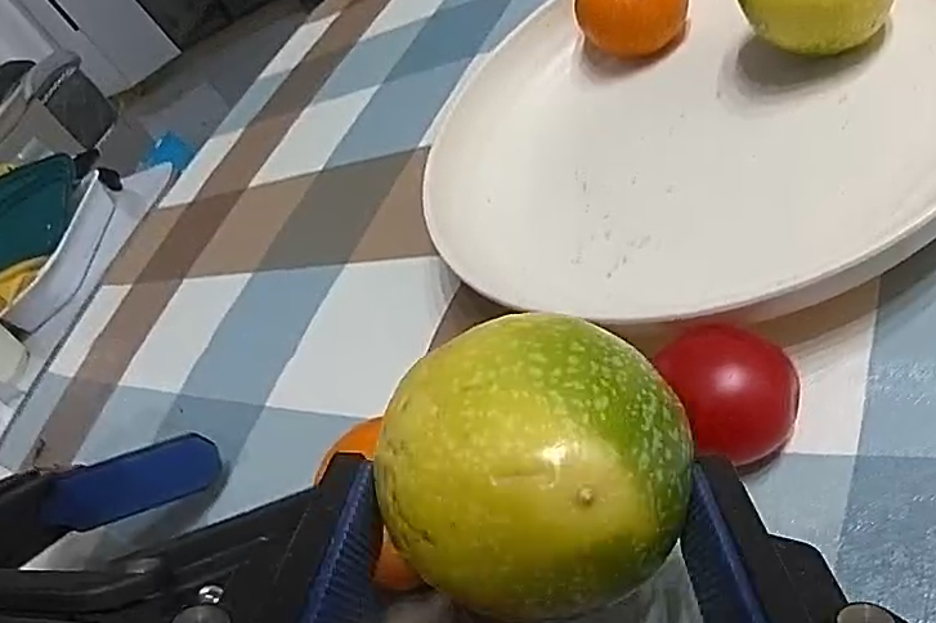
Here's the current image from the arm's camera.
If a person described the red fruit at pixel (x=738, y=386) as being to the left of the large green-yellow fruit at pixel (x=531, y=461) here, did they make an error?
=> Yes.
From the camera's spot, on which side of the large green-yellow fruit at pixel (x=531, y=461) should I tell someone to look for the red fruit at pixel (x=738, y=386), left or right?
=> Right.
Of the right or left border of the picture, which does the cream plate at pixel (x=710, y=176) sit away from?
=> Left.
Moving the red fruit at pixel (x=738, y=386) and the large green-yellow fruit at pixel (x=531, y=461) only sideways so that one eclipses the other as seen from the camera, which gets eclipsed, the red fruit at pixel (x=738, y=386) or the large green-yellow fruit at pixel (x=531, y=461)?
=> The red fruit.
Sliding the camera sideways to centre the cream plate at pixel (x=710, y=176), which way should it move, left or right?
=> Right.
